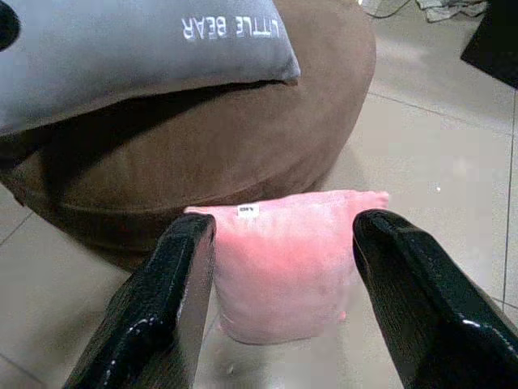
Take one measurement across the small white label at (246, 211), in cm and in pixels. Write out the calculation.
Physical size: about 2.8 cm
Edge pixels: (238, 211), (258, 211)
Size in pixels = 258 - 238 = 20 px
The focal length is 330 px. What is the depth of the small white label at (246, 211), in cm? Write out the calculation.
Distance from the camera = focal length * physical size / size in pixels = 330 * 2.8 / 20 = 46.2 cm
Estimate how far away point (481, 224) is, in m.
0.850
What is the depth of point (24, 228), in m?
0.794
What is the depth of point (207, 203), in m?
0.466
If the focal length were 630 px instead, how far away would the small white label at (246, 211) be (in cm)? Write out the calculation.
Distance from the camera = focal length * physical size / size in pixels = 630 * 2.8 / 20 = 88.2 cm
